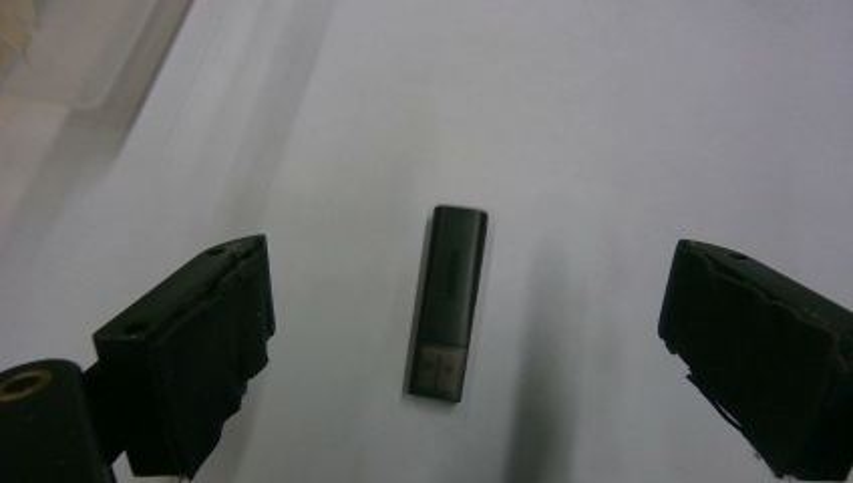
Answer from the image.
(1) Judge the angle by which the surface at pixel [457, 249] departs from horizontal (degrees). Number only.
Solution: 1
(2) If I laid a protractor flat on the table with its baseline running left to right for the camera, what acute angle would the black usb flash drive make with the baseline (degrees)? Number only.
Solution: 82
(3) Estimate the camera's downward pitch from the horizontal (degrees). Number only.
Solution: 70
